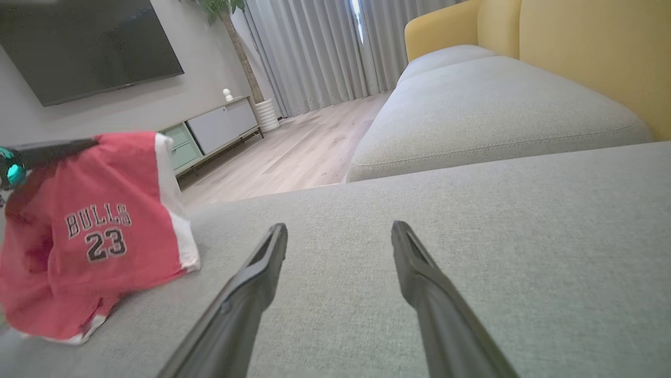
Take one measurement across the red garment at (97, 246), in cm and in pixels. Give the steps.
Real size ≈ 17.1 cm
Edges: (54, 164), (123, 294)
Apparent size = √((123 − 54)² + (294 − 164)²) = 147 px
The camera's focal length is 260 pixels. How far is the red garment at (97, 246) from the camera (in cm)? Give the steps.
Distance from the camera = focal length × real size ÷ apparent size = 260 × 17.1 ÷ 147 = 30.2 cm
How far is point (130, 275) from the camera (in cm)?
29.0
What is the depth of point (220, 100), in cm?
293.0
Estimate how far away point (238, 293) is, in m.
0.07
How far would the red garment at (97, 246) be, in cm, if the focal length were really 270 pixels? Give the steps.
Distance from the camera = focal length × real size ÷ apparent size = 270 × 17.1 ÷ 147 = 31.4 cm
